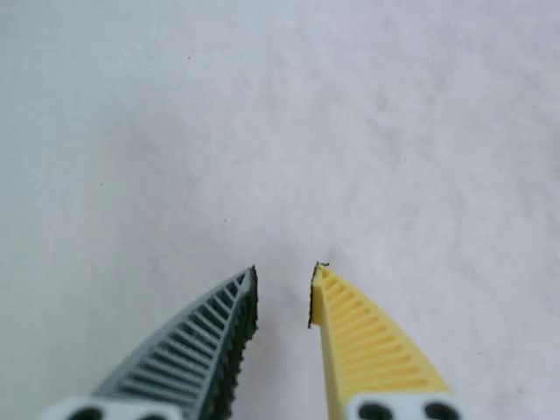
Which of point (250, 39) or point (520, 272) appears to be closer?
point (520, 272)

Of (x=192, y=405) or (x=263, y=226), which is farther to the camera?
(x=263, y=226)

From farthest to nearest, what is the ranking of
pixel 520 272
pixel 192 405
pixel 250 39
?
pixel 250 39 → pixel 520 272 → pixel 192 405

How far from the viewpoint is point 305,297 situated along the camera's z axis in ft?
0.54

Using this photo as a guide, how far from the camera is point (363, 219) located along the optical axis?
6.51 inches

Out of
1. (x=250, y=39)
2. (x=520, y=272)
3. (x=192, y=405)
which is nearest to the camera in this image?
(x=192, y=405)

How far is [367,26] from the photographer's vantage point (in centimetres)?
18.9

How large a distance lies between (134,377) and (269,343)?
0.09m

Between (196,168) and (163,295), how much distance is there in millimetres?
62

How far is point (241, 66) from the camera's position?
0.20m

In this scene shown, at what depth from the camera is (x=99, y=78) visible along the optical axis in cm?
22.7

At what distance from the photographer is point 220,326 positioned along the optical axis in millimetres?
104

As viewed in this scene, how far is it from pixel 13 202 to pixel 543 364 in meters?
0.26

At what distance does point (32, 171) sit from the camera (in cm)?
22.1

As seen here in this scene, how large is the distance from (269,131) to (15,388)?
172mm

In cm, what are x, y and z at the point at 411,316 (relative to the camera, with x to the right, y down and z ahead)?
(5.0, 3.9, 15.1)

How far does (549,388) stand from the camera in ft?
0.44

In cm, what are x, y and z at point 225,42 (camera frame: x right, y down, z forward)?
(-2.9, -9.0, 21.0)

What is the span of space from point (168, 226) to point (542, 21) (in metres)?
0.19

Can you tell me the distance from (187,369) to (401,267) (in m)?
0.10

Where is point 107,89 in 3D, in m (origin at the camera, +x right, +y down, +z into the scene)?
(-0.097, -0.069, 0.223)

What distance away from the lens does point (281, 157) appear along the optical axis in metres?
0.18
